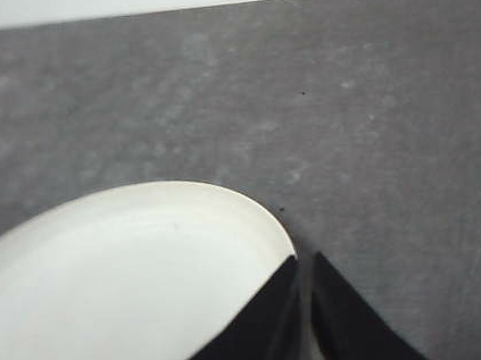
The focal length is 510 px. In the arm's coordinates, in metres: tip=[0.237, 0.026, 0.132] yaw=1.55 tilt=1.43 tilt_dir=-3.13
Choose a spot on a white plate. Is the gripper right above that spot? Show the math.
White plate: at (101, 303)
Where the gripper would land: below the picture
Error right in the picture: about -0.135 m
Error up in the picture: about 0.108 m
Picture right, in the arm's axes = (cos(yaw), sin(yaw)) = (cos(1.55), sin(1.55)) = (0.021, 1.000)
Picture up, in the arm's axes = (-sin(yaw), cos(yaw)) = (-1.000, 0.021)
Move = error right * picture right + error up * picture up = -0.135 * (0.021, 1.000) + 0.108 * (-1.000, 0.021) = (-0.111, -0.133) m
Target = tip + move = (0.237, 0.026) + (-0.111, -0.133) = (0.126, -0.107) m
Length of the move = sqrt((-0.111)^2 + (-0.133)^2) = 0.173 m
Lined up (within 0.02 m)? 0.173 >= 0.02, so no
